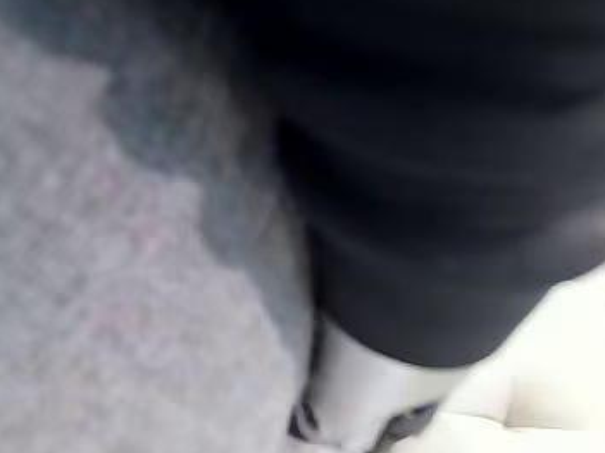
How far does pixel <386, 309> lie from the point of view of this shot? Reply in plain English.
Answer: Its depth is about 2.5 inches.
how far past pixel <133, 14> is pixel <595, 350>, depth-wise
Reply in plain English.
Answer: 28.5 inches more distance.
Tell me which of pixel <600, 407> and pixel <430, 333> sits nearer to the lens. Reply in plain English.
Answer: The closer one is pixel <430, 333>.
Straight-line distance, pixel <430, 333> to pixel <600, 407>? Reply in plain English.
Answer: They're about 31.7 inches apart.
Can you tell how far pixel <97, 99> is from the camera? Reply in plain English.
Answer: I'd say 2.1 inches.
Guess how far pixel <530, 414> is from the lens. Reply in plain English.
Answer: That's 27.7 inches.
